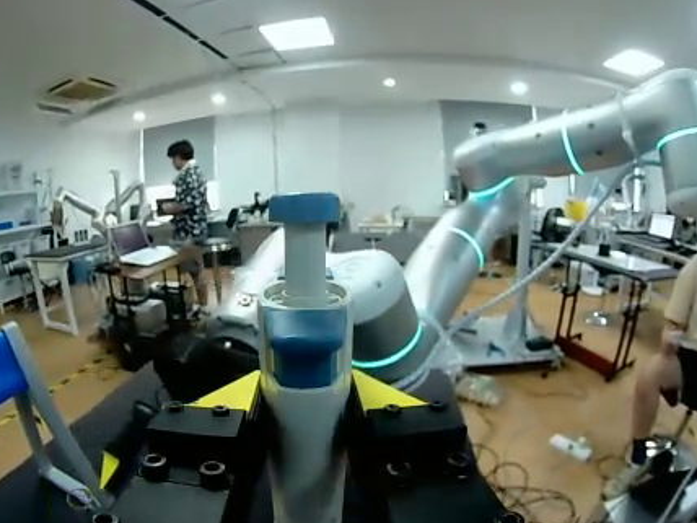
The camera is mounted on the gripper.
Seen from the camera, the pipette at (303, 406) lies at a depth of 0.10 meters.
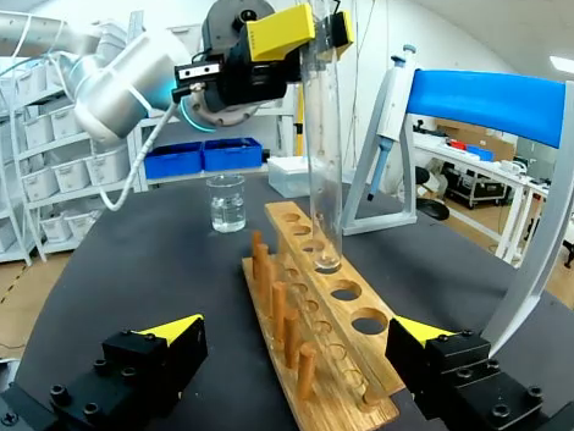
Seen from the camera, the test tube at (323, 127) lies at a depth of 0.14 meters.
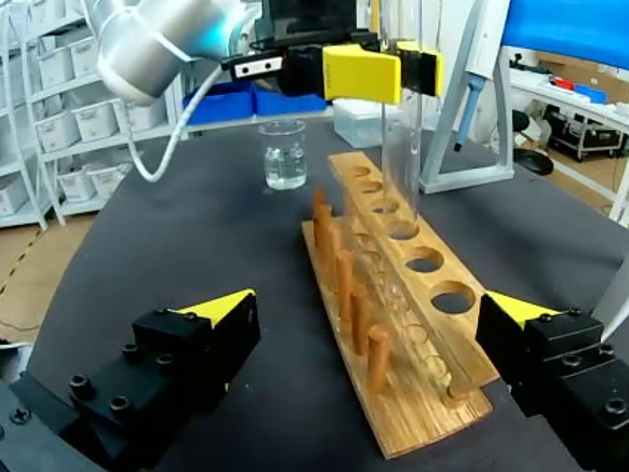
Seen from the camera, the spot at (466, 176) lies at a depth of 0.39 meters.
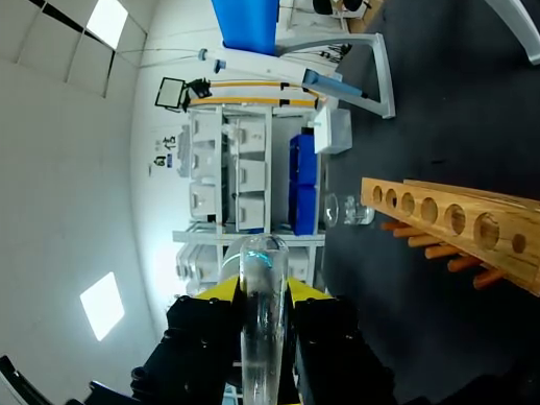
Seen from the camera, the spot at (443, 125) lies at a depth of 0.19 meters.
